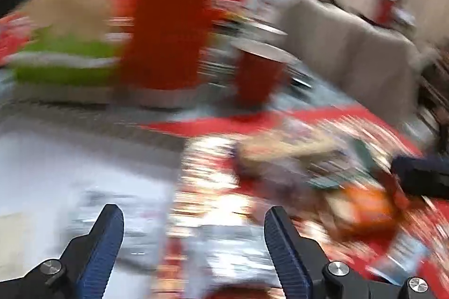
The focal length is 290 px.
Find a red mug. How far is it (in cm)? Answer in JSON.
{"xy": [260, 69], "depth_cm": 40.2}
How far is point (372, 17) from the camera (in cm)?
292.3
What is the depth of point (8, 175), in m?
0.24
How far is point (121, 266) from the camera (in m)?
0.19
